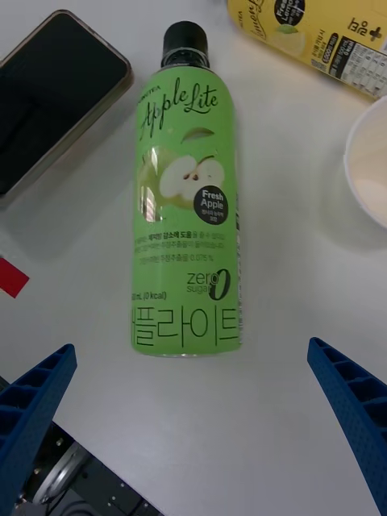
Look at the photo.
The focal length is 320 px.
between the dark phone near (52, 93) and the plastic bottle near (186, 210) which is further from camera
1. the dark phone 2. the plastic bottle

1

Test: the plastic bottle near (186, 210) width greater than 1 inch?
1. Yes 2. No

1

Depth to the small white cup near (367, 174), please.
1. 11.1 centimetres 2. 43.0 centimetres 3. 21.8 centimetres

3

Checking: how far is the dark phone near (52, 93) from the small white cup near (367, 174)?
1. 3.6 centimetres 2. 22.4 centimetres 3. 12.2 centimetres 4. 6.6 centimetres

2

